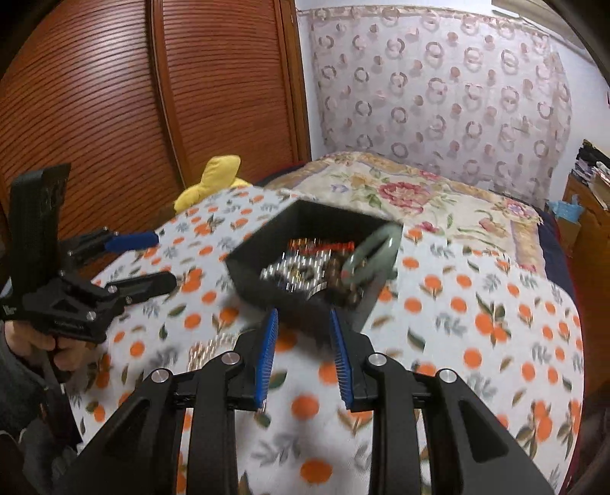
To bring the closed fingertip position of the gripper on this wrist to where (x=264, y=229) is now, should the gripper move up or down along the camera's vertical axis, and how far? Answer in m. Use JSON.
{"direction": "up", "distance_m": 0.065}

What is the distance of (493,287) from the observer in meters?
0.208

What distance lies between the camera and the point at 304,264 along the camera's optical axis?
0.798 ft

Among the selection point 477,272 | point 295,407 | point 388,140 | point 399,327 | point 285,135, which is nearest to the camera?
point 295,407

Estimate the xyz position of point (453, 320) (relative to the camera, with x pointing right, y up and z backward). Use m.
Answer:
(0.147, -0.062, -0.189)

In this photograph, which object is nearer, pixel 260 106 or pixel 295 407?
pixel 295 407

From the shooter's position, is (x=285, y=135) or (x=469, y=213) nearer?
(x=469, y=213)

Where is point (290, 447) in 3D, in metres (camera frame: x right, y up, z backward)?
(-0.009, -0.136, -0.127)

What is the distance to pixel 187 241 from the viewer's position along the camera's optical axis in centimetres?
34.0

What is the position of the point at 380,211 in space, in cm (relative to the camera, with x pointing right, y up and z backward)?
(30.0, 17.7, -87.5)

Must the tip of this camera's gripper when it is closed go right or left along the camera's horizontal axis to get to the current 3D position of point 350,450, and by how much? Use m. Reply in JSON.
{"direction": "right", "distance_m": 0.032}

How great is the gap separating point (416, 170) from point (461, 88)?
3.121ft

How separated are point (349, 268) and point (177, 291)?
204 mm

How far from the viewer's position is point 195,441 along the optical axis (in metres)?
0.040

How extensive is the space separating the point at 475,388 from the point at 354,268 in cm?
16.8

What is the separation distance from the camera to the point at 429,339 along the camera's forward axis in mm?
180

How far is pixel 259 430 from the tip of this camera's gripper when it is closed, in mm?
100

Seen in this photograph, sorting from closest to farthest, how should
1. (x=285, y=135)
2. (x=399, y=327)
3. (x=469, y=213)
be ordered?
(x=399, y=327) → (x=469, y=213) → (x=285, y=135)

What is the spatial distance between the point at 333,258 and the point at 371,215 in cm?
6.1

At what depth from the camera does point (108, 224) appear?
0.609m

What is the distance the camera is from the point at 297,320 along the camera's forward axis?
7.54 inches

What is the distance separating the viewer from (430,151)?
161.5cm

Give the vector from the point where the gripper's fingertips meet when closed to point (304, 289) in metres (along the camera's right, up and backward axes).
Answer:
(0.000, 0.005, -0.094)

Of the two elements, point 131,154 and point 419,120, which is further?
point 419,120

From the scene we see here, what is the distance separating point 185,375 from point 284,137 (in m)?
1.326

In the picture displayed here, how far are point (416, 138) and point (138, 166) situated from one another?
6.368 ft

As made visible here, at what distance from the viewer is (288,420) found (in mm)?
143
